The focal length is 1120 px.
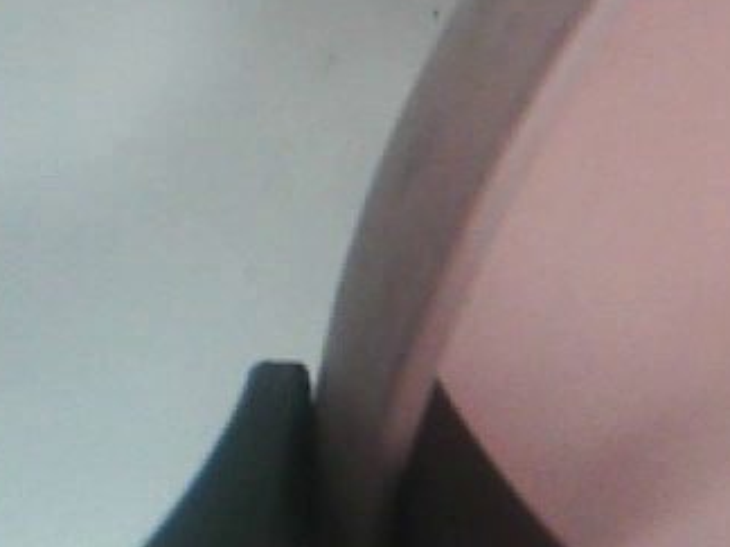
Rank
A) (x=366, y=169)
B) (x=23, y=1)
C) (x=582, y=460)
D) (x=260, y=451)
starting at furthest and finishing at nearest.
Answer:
(x=366, y=169) > (x=23, y=1) > (x=582, y=460) > (x=260, y=451)

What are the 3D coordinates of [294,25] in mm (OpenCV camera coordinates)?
(-13, -46, 205)

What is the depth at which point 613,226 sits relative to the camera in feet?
0.387

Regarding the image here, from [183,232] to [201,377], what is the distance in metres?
0.033

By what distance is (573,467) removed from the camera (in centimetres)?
13.1

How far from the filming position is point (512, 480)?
0.415ft

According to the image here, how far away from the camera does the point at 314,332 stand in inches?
9.42

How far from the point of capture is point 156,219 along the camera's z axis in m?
0.210

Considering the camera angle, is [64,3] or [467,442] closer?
[467,442]

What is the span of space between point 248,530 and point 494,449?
0.145 feet

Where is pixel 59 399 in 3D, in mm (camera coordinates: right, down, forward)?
(-58, 24, 216)

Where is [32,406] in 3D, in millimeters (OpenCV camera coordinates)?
(-62, 25, 214)

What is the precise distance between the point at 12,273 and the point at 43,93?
0.111 ft

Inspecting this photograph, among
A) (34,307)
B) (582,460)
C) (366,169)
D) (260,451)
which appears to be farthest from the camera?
(366,169)

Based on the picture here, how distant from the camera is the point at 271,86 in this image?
0.685 ft

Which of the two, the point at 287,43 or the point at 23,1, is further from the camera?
the point at 287,43

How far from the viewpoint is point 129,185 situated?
0.668 ft

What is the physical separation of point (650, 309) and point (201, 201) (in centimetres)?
10.8

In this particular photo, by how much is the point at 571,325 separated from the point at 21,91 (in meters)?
0.109

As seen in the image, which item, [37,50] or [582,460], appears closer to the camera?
[582,460]

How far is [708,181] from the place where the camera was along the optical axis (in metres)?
0.123

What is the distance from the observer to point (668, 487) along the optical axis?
14.0 cm
